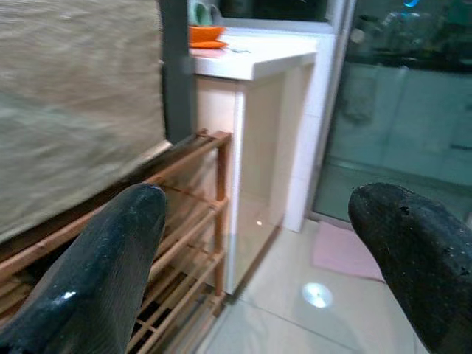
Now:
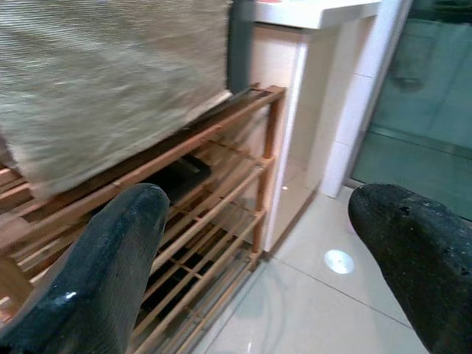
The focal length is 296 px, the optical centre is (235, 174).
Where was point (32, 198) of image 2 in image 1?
out of view
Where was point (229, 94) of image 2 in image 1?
[169, 145]
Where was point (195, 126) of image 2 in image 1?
[134, 178]
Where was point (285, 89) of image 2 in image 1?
[230, 134]
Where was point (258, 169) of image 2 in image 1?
[211, 211]
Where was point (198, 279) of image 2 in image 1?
[152, 332]
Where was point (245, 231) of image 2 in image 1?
[205, 274]
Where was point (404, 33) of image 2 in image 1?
[346, 76]
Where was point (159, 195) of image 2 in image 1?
on the gripper
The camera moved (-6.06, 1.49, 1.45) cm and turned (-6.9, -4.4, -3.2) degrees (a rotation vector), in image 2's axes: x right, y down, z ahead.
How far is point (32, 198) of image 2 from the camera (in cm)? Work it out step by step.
In image 1: out of view, so can't triangulate
Depth by eye ≈ 29.0 cm
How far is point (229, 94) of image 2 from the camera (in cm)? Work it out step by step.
In image 1: (169, 145)
Lens distortion: small
With the camera's turn undone = (169, 145) rotated by (6.9, 4.4, 3.2) degrees = (194, 106)
Disparity in x = 194 - 229 = -35 px
Pixels from centre = 194 - 235 = -41 px
Depth = (focal length · move right - pixels from centre · move ahead) / disparity = (296 · (-6.06) - (-41) · 1.45) / (-35) = (-1793.76 - (-59.45)) / (-35) = -1734.31 / (-35) = 49.6 cm
